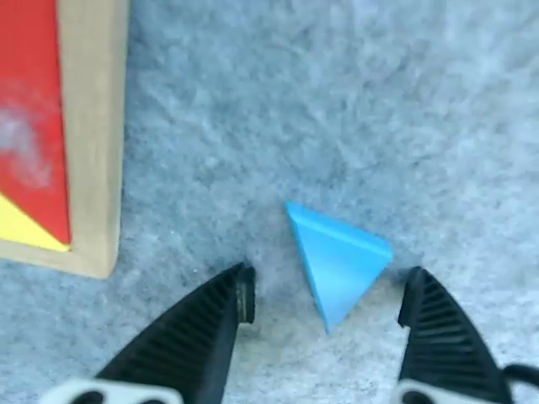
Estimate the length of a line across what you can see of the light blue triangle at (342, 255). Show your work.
Physical size ≈ 2.5 cm
Endpoints: (305, 268), (386, 240)
Size in the image = √((386 − 305)² + (268 − 240)²) = 86 px
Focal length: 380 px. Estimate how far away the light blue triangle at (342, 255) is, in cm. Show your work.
Distance from the camera = focal length × physical size ÷ size in the image = 380 × 2.5 ÷ 86 = 11.0 cm
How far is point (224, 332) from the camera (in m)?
0.098
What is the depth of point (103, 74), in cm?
7.6
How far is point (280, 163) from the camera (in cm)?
9.6
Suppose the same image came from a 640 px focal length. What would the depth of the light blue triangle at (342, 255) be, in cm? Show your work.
Distance from the camera = focal length × physical size ÷ size in the image = 640 × 2.5 ÷ 86 = 18.6 cm
